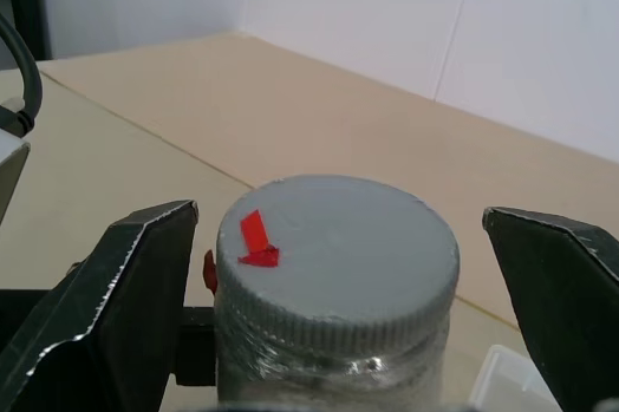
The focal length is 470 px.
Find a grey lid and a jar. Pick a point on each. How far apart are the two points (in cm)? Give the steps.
Grey lid: at (364, 279), depth ≈ 7.5 cm
Jar: at (334, 329), depth ≈ 6.9 cm
Difference in the image plane ≈ 0.8 cm
Depth difference = 7.5 - 6.9 = 0.6 cm
Total distance = sqrt(difference in the image plane^2 + depth difference^2) = sqrt(0.8^2 + 0.6^2) = 1.0 cm
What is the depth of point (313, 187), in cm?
9.6
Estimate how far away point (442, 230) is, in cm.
8.7
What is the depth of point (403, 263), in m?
0.078
